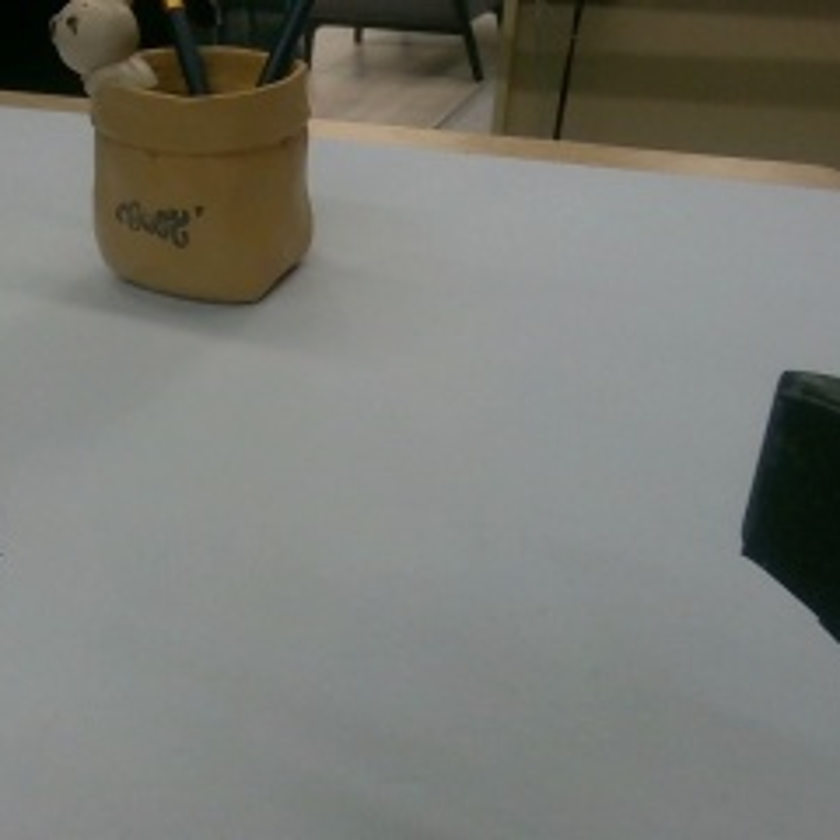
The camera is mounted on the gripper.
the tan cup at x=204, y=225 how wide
Around 0.077 metres.
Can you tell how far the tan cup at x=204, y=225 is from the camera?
Around 0.270 metres.
